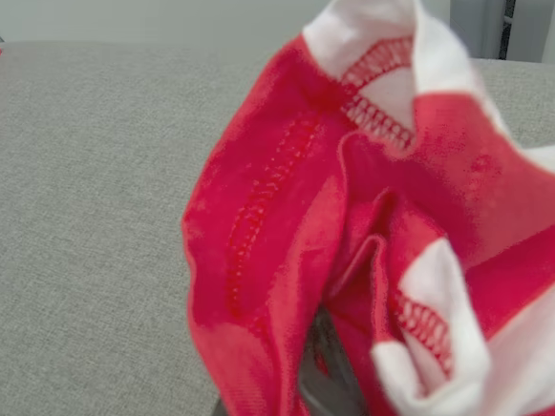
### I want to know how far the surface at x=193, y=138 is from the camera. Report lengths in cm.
30.6

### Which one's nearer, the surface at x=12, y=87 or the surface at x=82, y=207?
surface at x=82, y=207

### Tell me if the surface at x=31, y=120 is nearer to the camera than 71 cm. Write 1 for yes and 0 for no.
1

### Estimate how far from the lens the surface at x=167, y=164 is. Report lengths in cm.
29.5

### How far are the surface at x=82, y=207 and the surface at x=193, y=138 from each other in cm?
8.0

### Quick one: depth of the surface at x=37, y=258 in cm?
26.9

